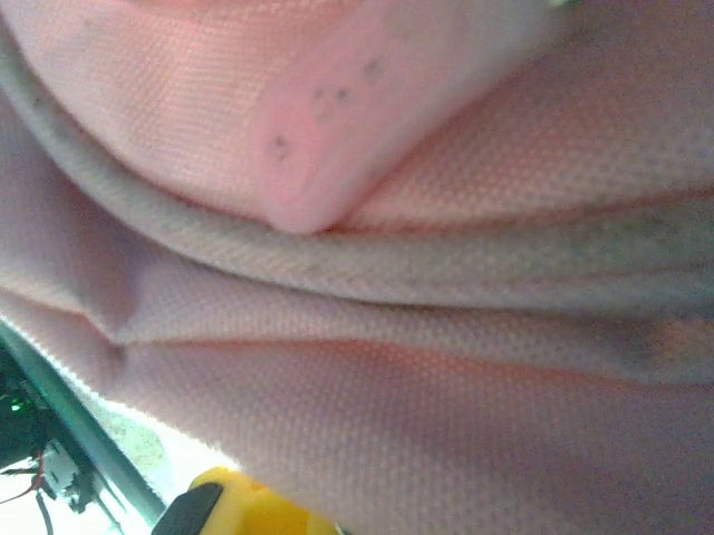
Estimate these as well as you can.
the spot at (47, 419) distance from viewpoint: 40.0 centimetres
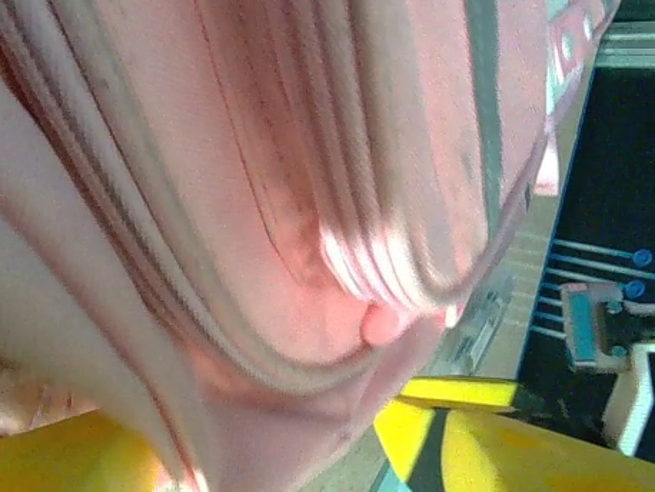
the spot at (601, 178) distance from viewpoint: 69.7 centimetres
